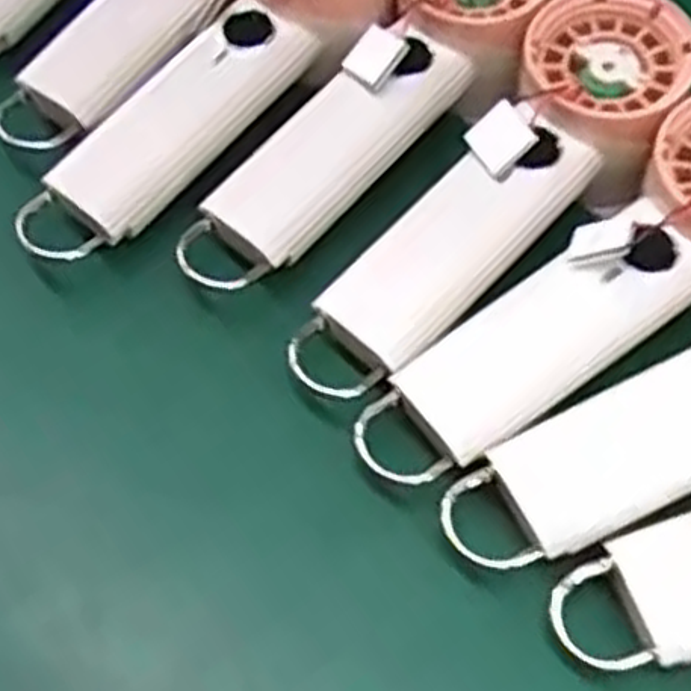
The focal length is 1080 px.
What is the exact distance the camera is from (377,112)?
1.347 feet

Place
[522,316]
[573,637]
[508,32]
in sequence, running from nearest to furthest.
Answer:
[573,637]
[522,316]
[508,32]

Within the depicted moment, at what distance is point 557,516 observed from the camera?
0.348m

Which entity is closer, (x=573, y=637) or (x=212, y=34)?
(x=573, y=637)

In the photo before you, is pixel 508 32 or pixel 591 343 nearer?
pixel 591 343

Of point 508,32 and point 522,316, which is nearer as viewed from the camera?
point 522,316

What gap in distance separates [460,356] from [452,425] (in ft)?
0.088

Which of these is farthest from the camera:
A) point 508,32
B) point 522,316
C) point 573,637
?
point 508,32

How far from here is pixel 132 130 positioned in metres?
0.408

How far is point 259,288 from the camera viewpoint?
15.56 inches

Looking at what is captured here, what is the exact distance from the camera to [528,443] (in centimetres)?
36.1

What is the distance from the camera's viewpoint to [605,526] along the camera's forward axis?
0.346 metres

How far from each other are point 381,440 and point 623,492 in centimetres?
8.0

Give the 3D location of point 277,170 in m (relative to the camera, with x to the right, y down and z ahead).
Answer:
(-0.026, -0.067, 0.409)

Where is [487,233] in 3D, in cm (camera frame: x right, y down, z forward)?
(5.2, -4.1, 39.2)

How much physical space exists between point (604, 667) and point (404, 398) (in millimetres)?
105

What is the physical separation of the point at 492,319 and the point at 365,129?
3.57 inches

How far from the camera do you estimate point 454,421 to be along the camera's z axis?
36.2 centimetres

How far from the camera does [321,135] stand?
415mm

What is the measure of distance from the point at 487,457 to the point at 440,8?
0.588 feet

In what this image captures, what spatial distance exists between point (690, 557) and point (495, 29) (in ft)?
0.694

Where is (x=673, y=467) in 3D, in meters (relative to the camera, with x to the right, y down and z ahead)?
(0.105, 0.039, 0.350)

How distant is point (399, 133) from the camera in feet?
1.366
